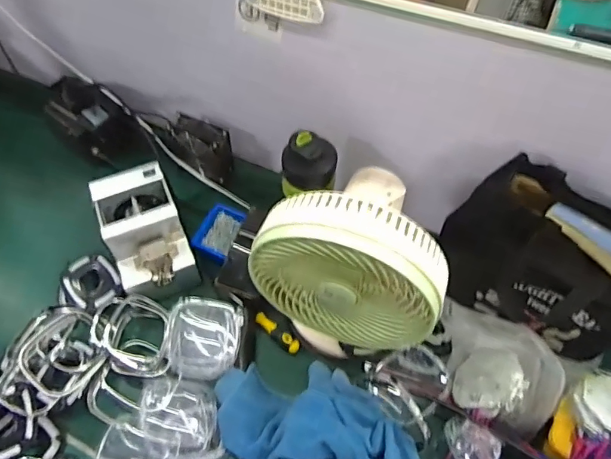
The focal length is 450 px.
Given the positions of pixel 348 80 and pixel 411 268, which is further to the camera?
pixel 348 80

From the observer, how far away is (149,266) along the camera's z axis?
2.348 ft

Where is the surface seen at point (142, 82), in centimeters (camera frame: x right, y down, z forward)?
(-48.1, -43.0, 129.8)

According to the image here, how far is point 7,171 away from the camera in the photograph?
3.352 feet

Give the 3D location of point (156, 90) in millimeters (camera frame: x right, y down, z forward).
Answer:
(-453, -419, 1337)

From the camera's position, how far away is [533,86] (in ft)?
2.71

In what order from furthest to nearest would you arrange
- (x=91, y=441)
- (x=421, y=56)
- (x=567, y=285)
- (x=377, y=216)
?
(x=421, y=56)
(x=91, y=441)
(x=567, y=285)
(x=377, y=216)

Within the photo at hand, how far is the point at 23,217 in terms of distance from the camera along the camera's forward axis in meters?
1.06

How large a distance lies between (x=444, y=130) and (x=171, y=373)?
0.66 metres

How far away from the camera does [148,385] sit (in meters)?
0.65

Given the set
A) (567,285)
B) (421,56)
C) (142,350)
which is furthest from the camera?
(421,56)

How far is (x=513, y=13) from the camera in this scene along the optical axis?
132.2 centimetres

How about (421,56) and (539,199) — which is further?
(421,56)

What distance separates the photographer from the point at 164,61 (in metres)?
1.31

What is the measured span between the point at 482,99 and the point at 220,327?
2.024ft

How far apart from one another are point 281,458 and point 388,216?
0.38 meters

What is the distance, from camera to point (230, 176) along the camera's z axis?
0.94m

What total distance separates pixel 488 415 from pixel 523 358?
8.6 cm

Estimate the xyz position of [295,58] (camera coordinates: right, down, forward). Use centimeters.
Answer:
(-2.3, -35.7, 95.6)

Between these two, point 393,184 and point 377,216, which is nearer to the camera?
point 377,216

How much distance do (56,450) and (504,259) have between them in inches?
26.99

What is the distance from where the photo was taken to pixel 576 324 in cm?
60.4

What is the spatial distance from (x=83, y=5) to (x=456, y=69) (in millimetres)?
878
